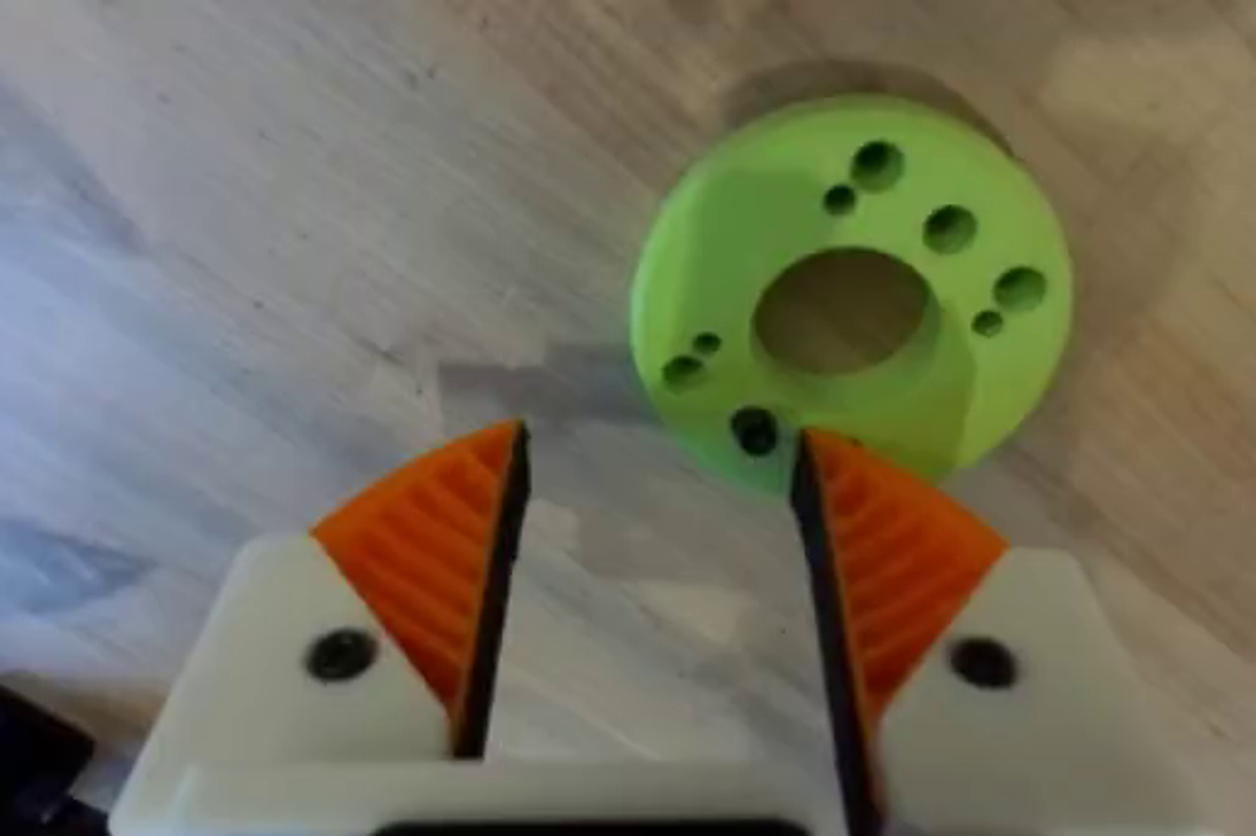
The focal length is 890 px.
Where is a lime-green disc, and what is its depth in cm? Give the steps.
Position in the image: (830, 179)
Opposite edges: (632, 310), (1069, 270)
Apparent size = √((1069 - 632)² + (310 - 270)²) = 439 px
True size ≈ 9.3 cm
Distance = focal length × true size / apparent size = 890 × 9.3 / 439 = 18.9 cm
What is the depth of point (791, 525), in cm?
23.3
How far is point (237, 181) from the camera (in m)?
0.20
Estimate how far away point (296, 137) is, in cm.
19.3
